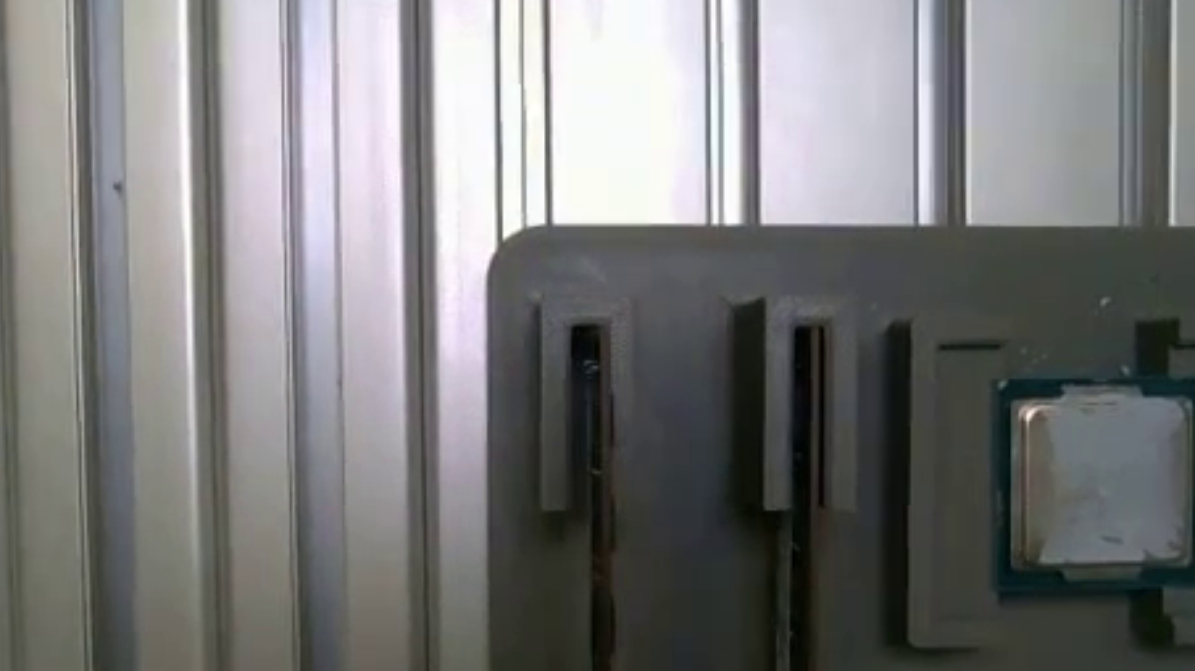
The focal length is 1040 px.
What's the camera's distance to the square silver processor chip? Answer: approximately 17.6cm
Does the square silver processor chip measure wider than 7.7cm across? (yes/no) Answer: no
